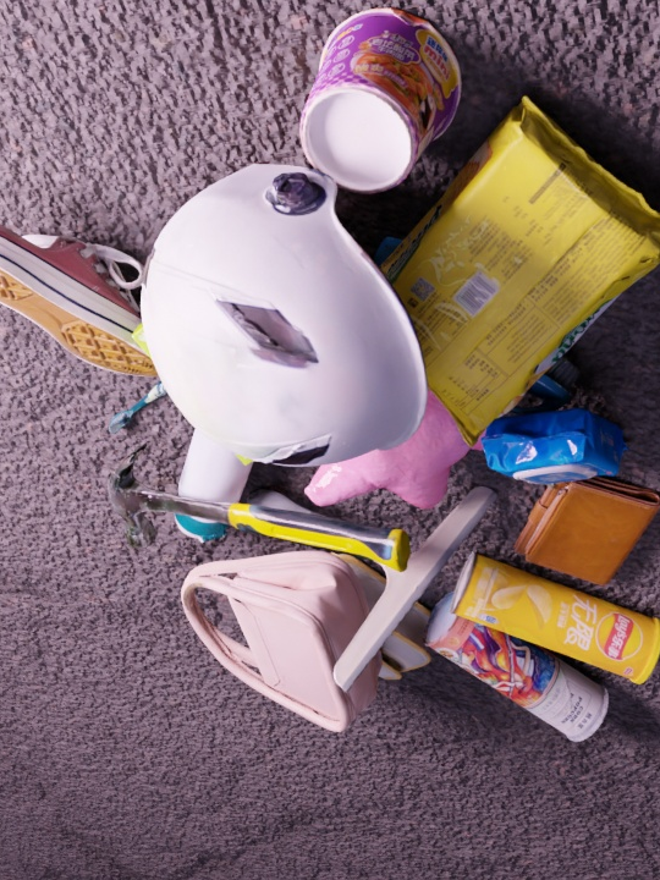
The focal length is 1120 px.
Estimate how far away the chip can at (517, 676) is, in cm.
123.9
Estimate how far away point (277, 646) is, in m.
1.163
